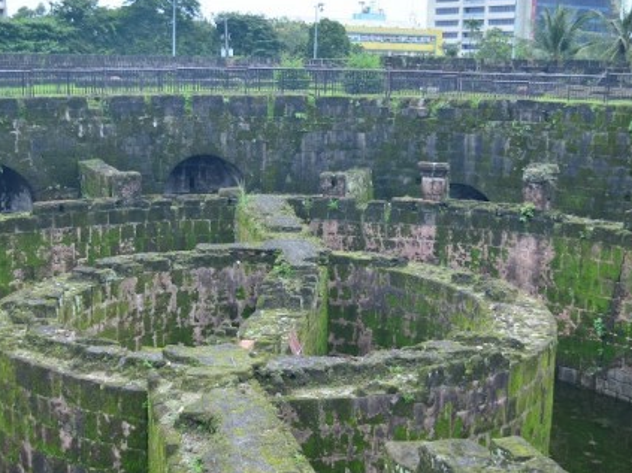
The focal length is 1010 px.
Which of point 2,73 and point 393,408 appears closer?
point 393,408

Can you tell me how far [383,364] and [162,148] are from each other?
604 inches

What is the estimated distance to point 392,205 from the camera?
1992 centimetres

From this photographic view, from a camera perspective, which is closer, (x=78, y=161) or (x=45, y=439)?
(x=45, y=439)

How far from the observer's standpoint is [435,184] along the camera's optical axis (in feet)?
67.4

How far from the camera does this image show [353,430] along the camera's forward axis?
1089 centimetres

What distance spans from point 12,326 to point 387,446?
5.68m

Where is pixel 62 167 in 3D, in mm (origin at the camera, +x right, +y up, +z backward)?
(-6191, 1676, -24502)

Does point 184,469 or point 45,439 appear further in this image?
point 45,439

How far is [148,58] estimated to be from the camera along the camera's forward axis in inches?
1408

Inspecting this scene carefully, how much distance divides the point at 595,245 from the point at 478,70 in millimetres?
14794

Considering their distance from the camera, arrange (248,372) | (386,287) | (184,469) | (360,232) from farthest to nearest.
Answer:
(360,232)
(386,287)
(248,372)
(184,469)

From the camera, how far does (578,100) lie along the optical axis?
81.6 ft

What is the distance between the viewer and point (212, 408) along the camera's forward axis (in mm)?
9769

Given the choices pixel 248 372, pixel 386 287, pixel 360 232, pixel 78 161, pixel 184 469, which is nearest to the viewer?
pixel 184 469

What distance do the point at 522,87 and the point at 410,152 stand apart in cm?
386

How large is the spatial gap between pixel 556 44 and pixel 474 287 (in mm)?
31830

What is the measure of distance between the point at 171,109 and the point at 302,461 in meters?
17.9

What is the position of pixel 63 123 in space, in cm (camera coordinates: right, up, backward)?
(-614, 276, -2442)

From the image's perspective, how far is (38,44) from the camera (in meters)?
45.5

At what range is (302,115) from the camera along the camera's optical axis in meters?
26.1

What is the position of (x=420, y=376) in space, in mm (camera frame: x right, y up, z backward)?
(1151, -1547, -11176)

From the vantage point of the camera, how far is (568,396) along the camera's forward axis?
724 inches
